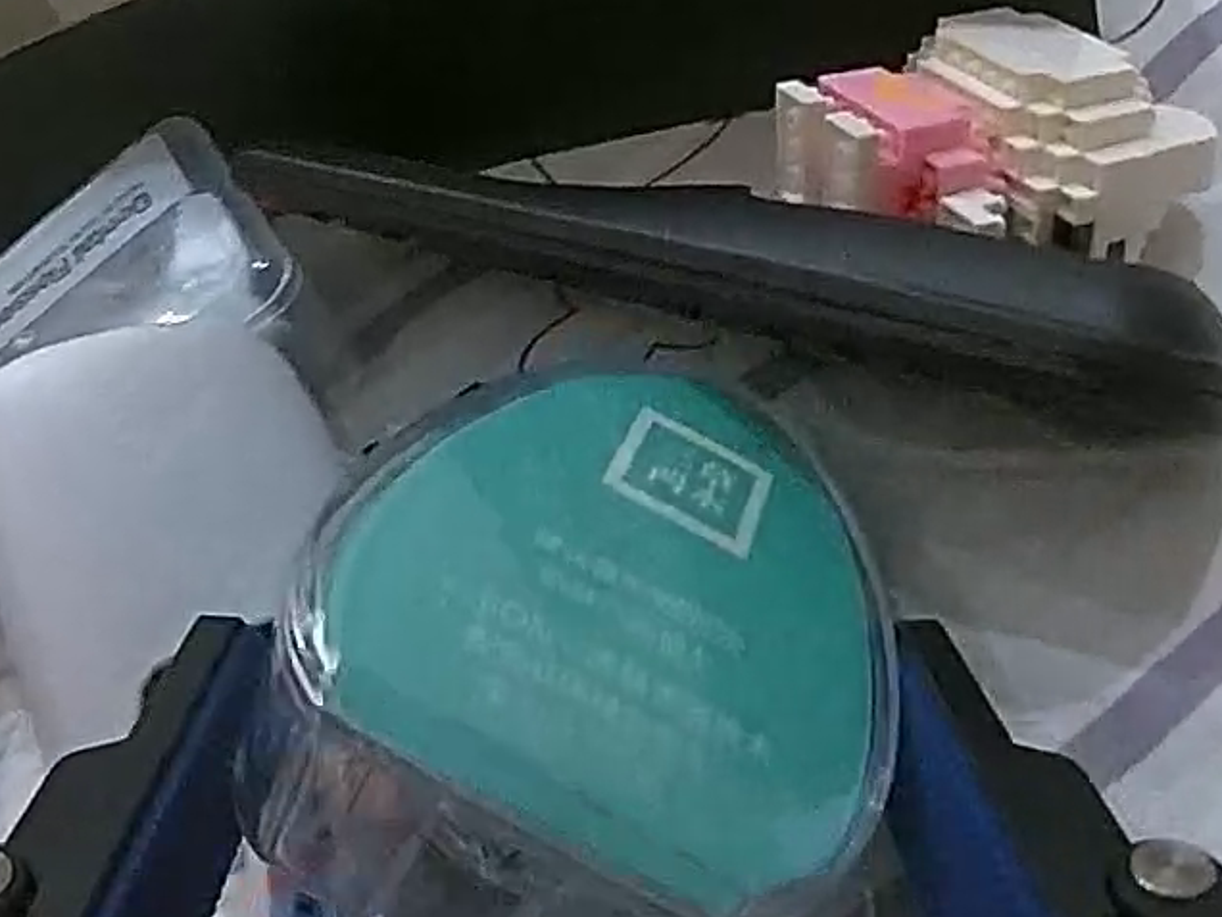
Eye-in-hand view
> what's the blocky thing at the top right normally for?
It looks like a toy brick model, normally used for building, play or display.
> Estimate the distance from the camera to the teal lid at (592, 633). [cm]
approximately 9.6 centimeters
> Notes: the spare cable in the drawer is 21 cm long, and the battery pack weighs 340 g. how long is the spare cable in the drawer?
The spare cable is 21 cm long.
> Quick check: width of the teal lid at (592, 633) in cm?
approximately 5.1 centimeters
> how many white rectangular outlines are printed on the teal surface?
There is one white rectangular outline on it.
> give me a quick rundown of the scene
A clear container with a teal top showing white print sits between two blue and black gripper jaws. Behind it is a long dark object, with a white and pink brick model at the upper right. A plain white object and a clear package with printed text are on the left, and the surface below has a patterned covering.
